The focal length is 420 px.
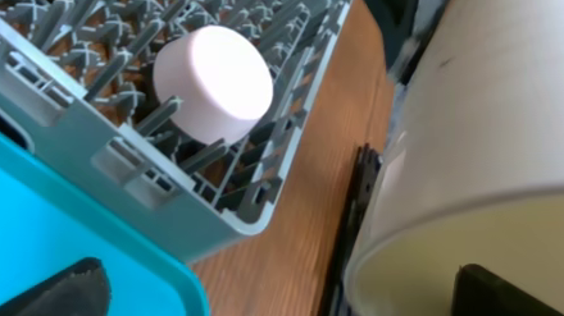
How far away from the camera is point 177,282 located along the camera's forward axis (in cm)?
36.7

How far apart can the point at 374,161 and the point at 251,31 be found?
0.274 meters

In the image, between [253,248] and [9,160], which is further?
[253,248]

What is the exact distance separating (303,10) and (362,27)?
0.268 metres

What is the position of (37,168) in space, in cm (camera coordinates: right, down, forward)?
(-18.3, 0.8, 31.2)

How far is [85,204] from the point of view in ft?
1.078

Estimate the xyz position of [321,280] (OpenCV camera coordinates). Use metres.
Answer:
(0.046, 0.145, 0.502)

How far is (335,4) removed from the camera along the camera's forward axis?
613 mm

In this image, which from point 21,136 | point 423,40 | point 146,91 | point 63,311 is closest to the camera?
point 63,311

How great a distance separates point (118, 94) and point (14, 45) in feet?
0.389

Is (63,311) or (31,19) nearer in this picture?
(63,311)

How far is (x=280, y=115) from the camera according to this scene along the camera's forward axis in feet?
1.496

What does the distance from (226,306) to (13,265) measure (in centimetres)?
18.6

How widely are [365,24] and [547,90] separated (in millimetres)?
830

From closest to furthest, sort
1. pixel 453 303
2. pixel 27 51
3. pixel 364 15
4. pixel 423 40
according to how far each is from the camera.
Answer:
pixel 453 303
pixel 423 40
pixel 27 51
pixel 364 15

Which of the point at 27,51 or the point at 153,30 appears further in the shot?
the point at 153,30

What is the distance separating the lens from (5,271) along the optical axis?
0.944 ft

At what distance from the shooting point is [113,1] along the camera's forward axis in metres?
0.403

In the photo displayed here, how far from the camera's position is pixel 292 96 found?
473mm

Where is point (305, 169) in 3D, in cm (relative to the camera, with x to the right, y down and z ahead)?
(3.1, 1.5, 55.4)

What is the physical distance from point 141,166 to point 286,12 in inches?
14.84

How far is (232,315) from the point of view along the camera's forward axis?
40.4 centimetres

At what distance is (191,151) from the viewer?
0.409 meters
